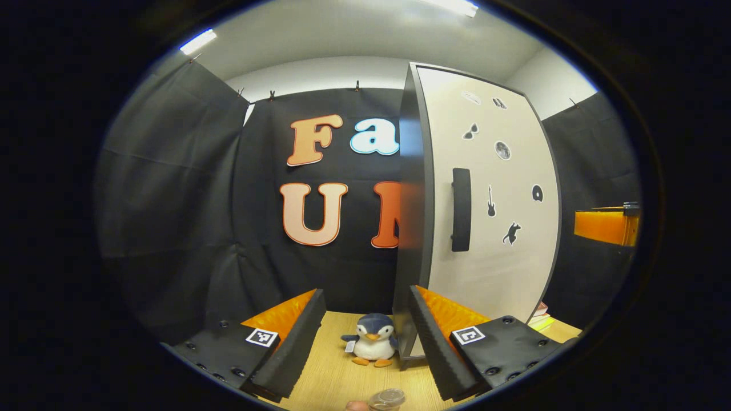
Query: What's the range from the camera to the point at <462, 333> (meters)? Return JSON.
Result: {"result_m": 0.06}
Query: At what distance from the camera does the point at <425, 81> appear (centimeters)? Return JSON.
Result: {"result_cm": 30}
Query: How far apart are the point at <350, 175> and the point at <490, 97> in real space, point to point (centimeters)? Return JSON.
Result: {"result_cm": 60}
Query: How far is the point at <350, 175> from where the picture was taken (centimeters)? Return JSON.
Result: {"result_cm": 74}
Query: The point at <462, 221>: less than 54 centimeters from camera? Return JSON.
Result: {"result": true}
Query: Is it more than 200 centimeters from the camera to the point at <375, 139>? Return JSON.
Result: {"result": false}
